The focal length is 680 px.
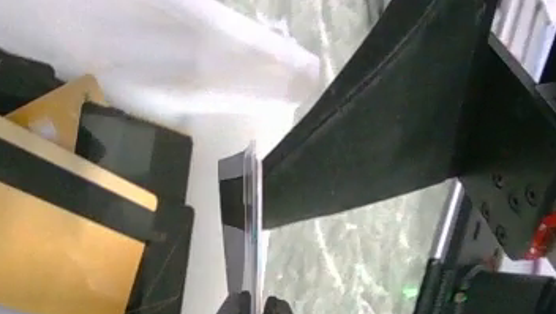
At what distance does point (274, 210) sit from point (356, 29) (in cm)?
21.1

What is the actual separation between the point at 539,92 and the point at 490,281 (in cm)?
29.6

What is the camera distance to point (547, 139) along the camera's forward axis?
0.565 ft

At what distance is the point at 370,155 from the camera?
0.660 ft

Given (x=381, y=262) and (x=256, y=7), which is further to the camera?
(x=381, y=262)

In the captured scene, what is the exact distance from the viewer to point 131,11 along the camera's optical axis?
7.44 inches

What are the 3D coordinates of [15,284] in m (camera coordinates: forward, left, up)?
(0.211, 0.082, -0.040)

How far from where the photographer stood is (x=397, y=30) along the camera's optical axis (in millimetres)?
181

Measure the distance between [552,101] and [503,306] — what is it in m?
0.28

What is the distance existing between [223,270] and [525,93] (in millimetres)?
136

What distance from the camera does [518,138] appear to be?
0.606 ft

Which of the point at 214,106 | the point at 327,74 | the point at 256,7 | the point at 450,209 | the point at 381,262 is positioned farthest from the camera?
the point at 450,209

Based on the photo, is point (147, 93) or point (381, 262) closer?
point (147, 93)

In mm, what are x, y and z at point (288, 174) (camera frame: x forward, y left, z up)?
(195, -3, -5)

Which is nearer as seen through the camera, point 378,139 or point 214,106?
point 378,139

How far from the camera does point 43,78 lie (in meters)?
0.23

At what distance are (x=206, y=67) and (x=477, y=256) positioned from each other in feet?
1.04

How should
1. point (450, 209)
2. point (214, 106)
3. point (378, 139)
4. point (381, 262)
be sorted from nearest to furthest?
1. point (378, 139)
2. point (214, 106)
3. point (381, 262)
4. point (450, 209)

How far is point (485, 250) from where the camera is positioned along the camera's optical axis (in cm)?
48.9

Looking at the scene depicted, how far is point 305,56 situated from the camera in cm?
22.3

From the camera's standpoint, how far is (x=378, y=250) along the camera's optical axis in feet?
1.32

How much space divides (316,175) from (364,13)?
21.6 centimetres

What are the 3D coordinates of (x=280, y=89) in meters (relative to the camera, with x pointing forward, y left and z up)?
(0.240, -0.001, 0.023)
